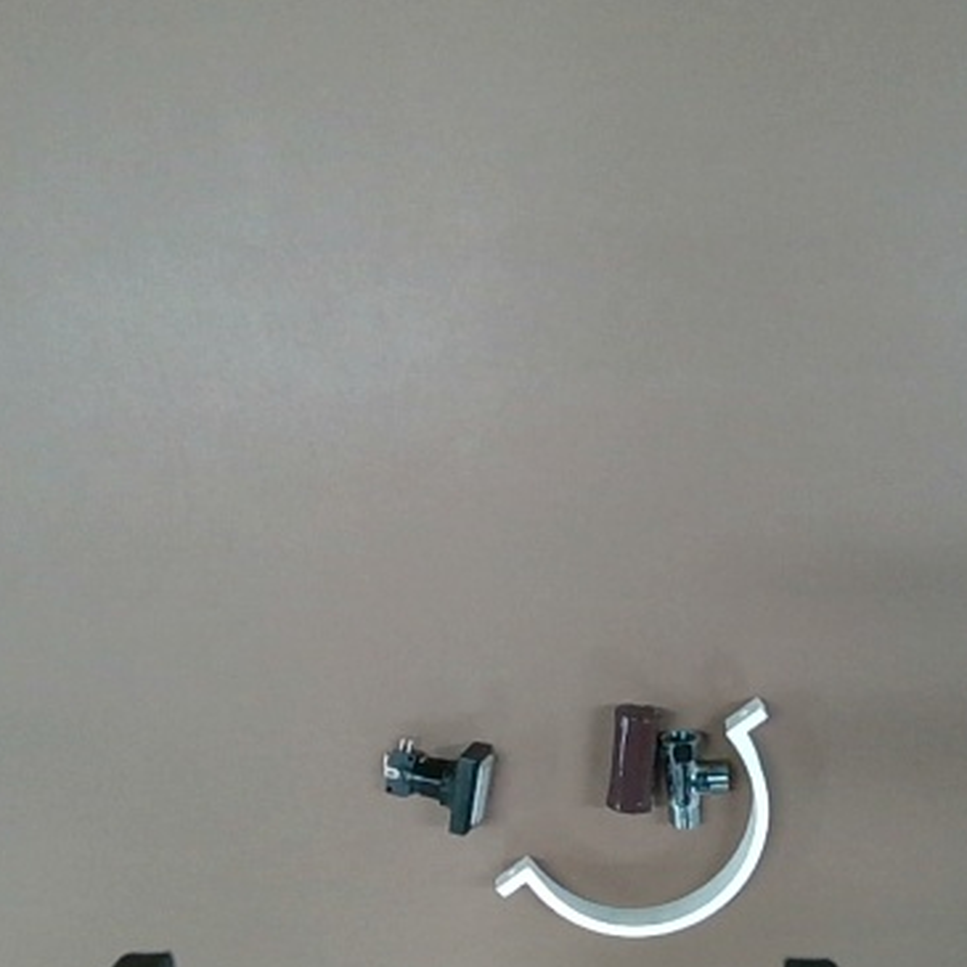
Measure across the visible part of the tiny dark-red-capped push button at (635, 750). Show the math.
Actual span ≈ 6.5 cm
Edge pixels: (630, 813), (639, 704)
Span in the image = √((639 − 630)² + (813 − 704)²) = 109 px
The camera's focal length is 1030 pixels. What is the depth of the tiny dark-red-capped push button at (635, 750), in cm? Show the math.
Distance from the camera = focal length × actual span ÷ span in the image = 1030 × 6.5 ÷ 109 = 61.4 cm
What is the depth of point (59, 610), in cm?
63.3
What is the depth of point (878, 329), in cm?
57.6
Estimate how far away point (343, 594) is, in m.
0.622
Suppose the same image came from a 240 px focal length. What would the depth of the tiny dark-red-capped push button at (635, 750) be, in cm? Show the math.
Distance from the camera = focal length × actual span ÷ span in the image = 240 × 6.5 ÷ 109 = 14.3 cm
